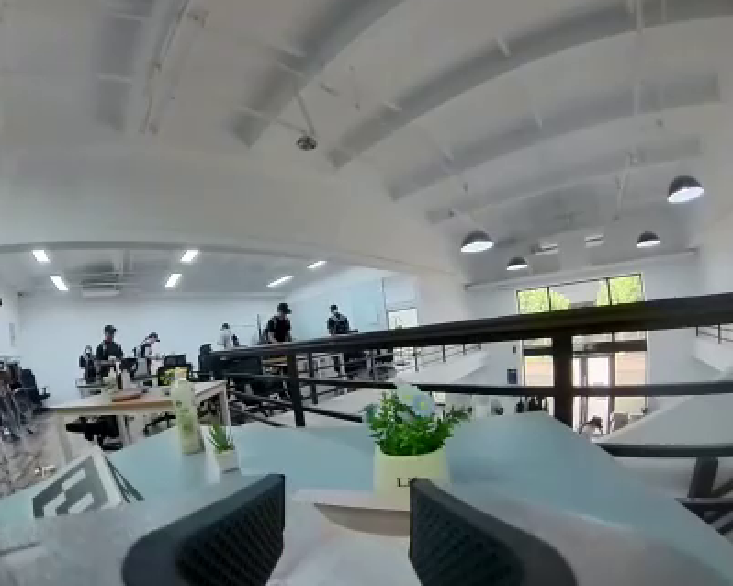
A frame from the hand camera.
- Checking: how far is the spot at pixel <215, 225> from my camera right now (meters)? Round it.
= 3.2
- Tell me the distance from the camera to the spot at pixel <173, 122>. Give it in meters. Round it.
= 2.5
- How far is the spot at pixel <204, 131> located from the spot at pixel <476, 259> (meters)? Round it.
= 5.6
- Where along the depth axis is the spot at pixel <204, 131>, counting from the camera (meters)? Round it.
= 2.9
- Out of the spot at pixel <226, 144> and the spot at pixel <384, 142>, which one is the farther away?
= spot at pixel <384, 142>
